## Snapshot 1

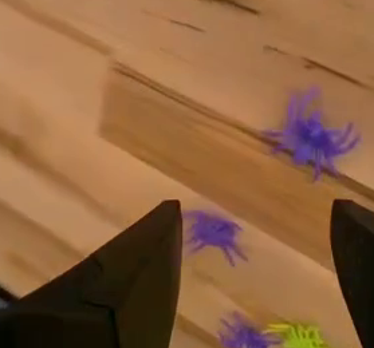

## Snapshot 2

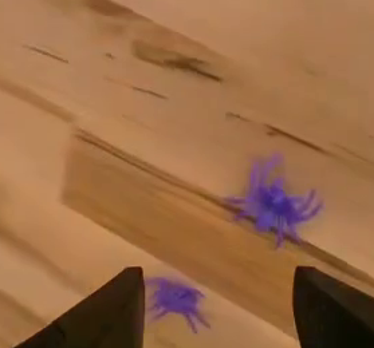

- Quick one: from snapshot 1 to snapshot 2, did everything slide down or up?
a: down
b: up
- a
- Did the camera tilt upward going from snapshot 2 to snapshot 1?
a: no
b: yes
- a
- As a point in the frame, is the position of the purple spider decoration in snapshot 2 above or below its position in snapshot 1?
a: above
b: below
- b
